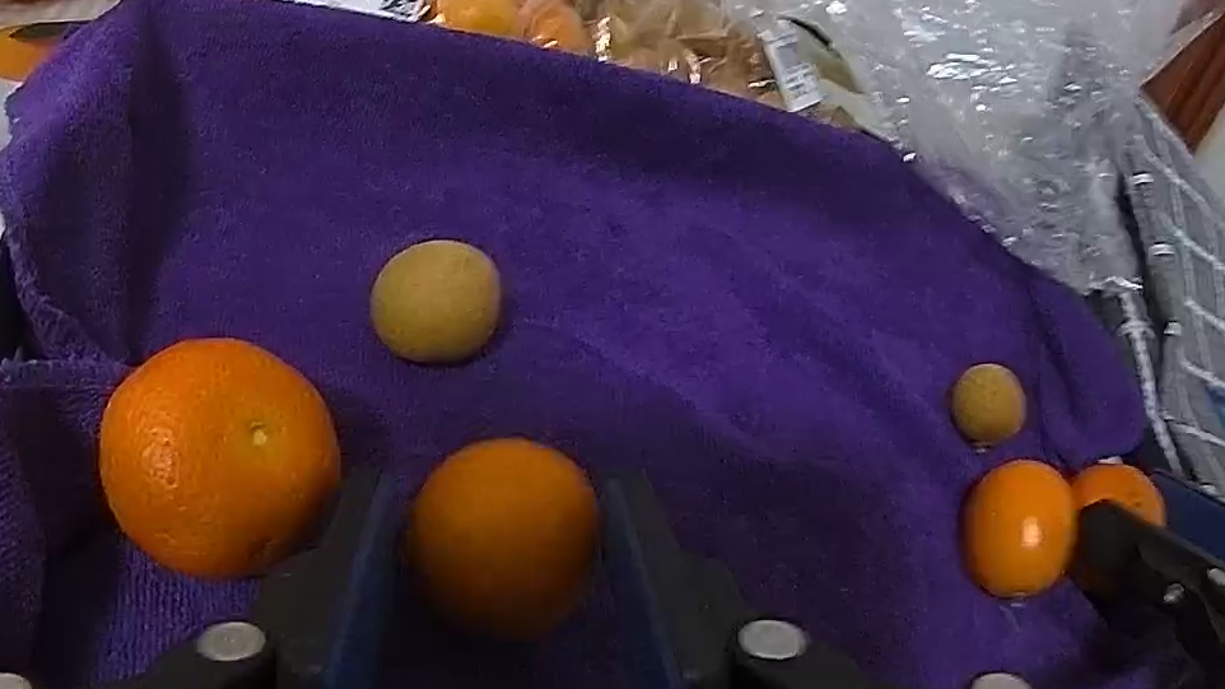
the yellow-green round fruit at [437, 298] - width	1.1 inches
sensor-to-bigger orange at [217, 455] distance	4.3 inches
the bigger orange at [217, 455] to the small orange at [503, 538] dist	1.7 inches
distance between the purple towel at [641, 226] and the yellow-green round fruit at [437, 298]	3.7 inches
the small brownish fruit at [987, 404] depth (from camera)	7.9 inches
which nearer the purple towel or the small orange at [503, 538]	the small orange
